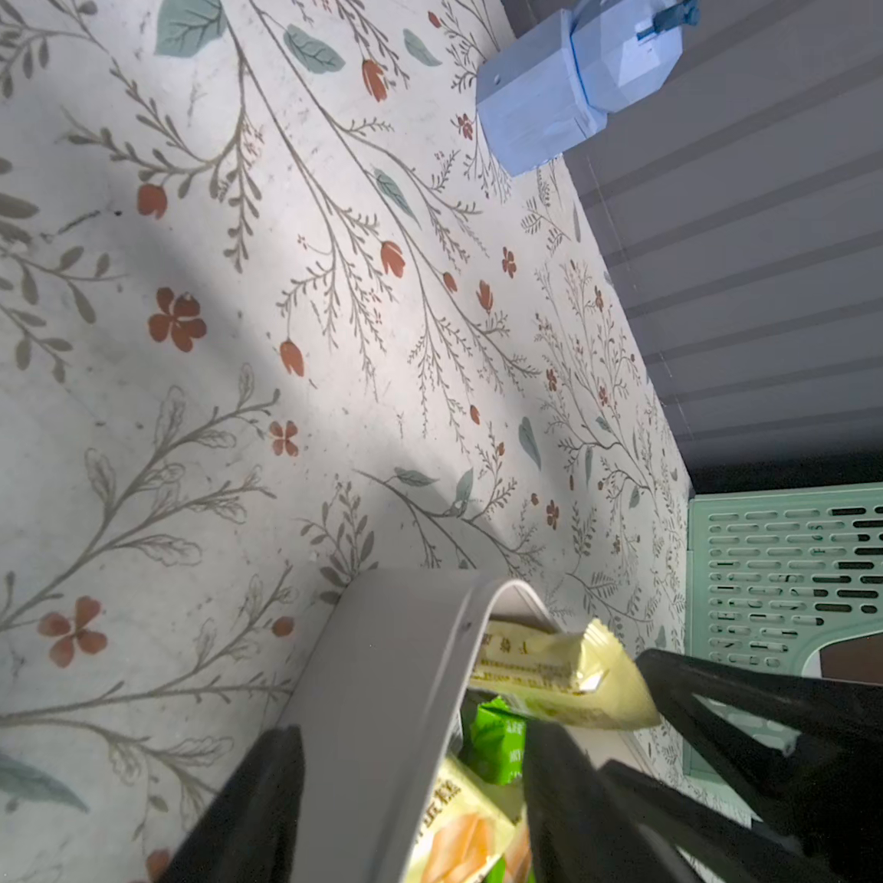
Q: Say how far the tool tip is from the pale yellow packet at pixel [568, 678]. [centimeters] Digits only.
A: 7.9
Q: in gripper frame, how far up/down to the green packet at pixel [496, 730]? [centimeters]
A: 8.9 down
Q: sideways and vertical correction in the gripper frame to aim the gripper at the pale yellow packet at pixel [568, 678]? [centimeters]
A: 4.9 right / 3.8 down
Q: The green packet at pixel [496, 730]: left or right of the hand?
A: right
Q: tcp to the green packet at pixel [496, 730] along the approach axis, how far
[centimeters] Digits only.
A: 7.1
